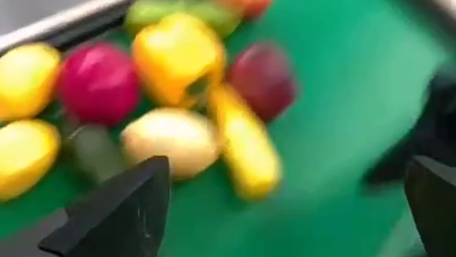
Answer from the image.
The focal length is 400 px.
Input: To move the view from the darker red fruit seen at <261, 79> over to the green cucumber seen at <150, 9>, should the frame pan left or right?
Output: left
Input: The red apple seen at <99, 82> would linger in the frame longest under a pan in which direction, right or left?
Output: left
Input: To get the green cucumber seen at <150, 9> out of the picture by the shortest sideways route, do I slide it right or left?
Output: left
Input: To start with the leftmost of the two items in the image, which should the arm pick up, the red apple seen at <99, 82> or the yellow pepper seen at <179, 56>?
Output: the red apple
Input: Suppose the yellow pepper seen at <179, 56> and the yellow lemon seen at <22, 80> swapped positions. From the camera's view, which side of the yellow lemon seen at <22, 80> would the yellow pepper seen at <179, 56> sit on, left or right?
Output: left
